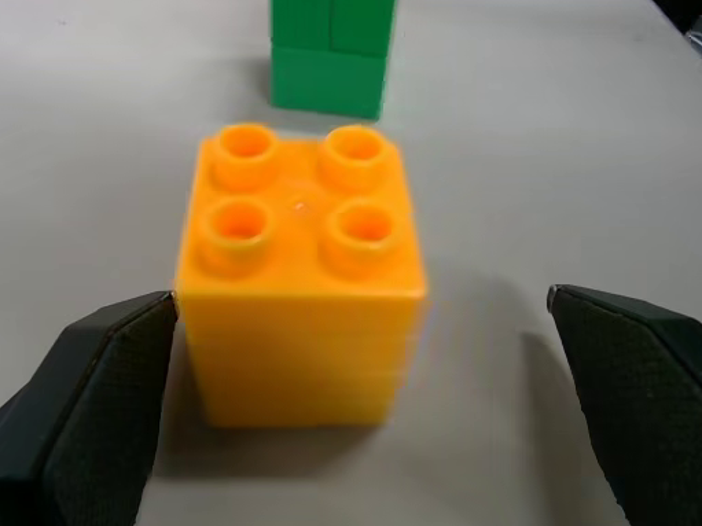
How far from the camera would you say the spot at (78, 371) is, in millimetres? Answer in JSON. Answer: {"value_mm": 64}
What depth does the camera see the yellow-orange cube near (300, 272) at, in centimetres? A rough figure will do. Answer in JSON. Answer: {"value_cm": 7}
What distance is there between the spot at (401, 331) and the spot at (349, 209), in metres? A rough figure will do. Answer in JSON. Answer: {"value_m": 0.02}
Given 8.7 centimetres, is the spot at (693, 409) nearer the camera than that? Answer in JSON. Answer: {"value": true}
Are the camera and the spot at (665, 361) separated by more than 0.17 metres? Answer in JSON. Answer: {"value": false}
